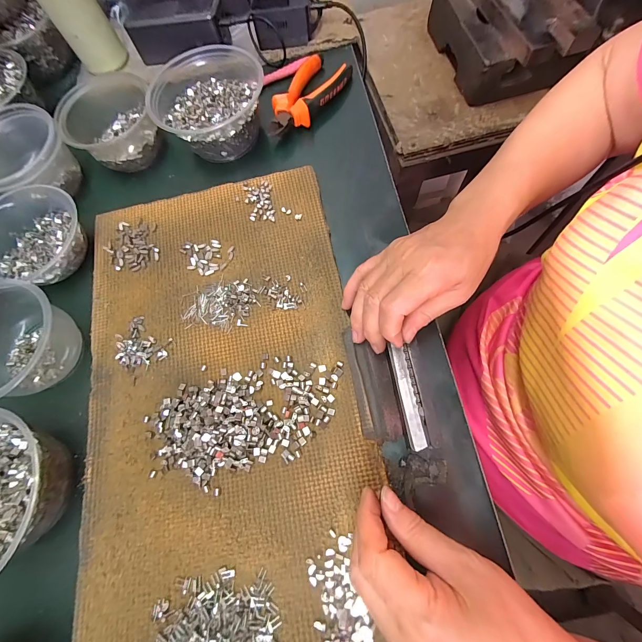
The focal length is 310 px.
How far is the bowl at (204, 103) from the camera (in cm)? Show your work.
Edge pixels: (213, 44), (213, 163)
True size across the line of sight ~ 14.5 cm
Size in the image = 163 - 44 = 119 px
Depth = focal length * true size / size in the image = 310 * 14.5 / 119 = 37.8 cm
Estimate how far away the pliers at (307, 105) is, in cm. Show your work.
Edge pixels: (344, 62), (278, 139)
True size across the line of sight ~ 13.1 cm
Size in the image = sqrt((344 - 278)**2 + (139 - 62)**2) = 101 px
Depth = focal length * true size / size in the image = 310 * 13.1 / 101 = 40.2 cm
